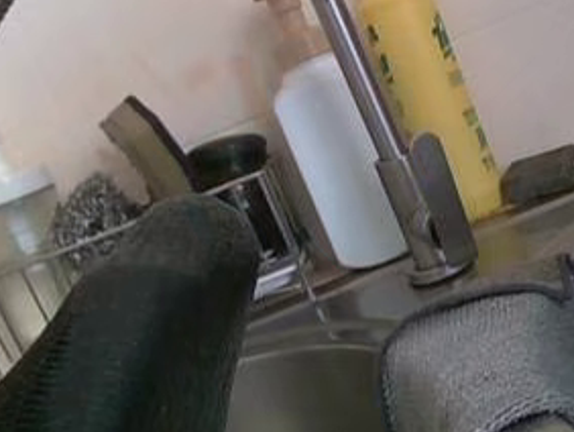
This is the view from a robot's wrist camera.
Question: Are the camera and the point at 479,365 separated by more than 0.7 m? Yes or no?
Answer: no

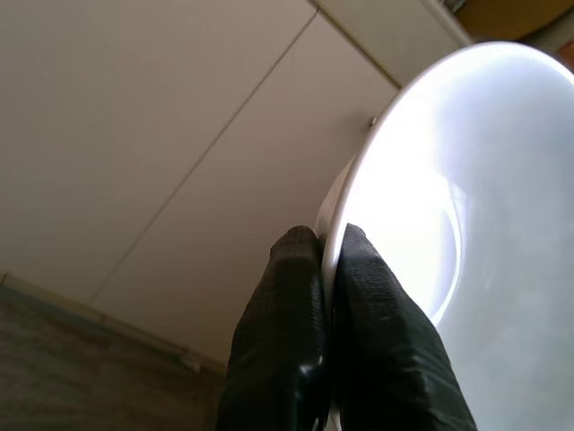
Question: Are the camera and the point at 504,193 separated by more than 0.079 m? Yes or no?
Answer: yes

